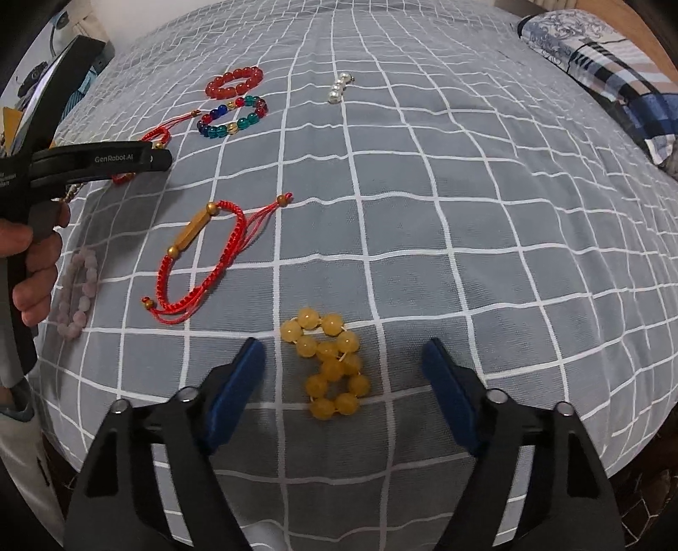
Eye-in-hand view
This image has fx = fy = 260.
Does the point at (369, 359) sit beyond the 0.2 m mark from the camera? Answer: no
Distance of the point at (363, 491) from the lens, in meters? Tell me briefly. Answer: I'd say 0.08 m.
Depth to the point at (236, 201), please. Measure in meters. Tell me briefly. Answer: I'd estimate 0.15 m.
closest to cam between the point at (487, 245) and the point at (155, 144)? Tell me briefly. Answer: The point at (487, 245) is closest.
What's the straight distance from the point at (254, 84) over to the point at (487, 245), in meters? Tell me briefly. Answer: Somewhere around 0.27 m.
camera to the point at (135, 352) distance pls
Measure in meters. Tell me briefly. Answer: 0.10 m.
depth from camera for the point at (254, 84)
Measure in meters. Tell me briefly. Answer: It's about 0.21 m away.
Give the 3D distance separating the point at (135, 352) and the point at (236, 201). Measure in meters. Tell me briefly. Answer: About 0.11 m apart.
